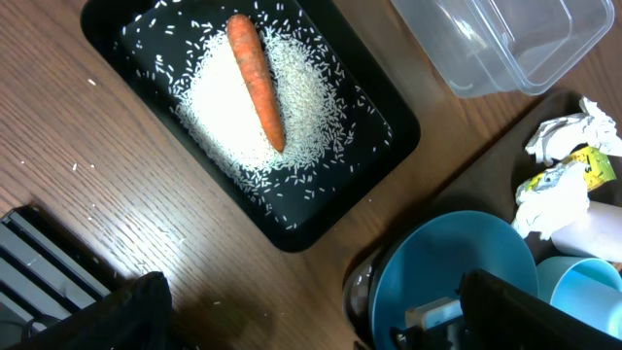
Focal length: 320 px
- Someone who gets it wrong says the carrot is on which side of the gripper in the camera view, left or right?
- Right.
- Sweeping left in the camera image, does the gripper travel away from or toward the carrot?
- Toward.
